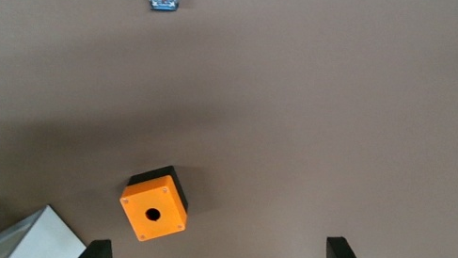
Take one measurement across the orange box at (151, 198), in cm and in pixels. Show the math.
True size ≈ 9.8 cm
Edges: (145, 172), (162, 236)
Size in the image = √((162 - 145)² + (236 - 172)²) = 66 px
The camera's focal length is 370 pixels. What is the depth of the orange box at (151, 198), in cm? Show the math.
Distance = focal length · true size / size in the image = 370 · 9.8 / 66 = 54.9 cm
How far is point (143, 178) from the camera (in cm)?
55.5
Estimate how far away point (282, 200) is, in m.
0.599
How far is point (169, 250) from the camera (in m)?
0.620
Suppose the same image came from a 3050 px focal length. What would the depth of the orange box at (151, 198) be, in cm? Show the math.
Distance = focal length · true size / size in the image = 3050 · 9.8 / 66 = 452.9 cm
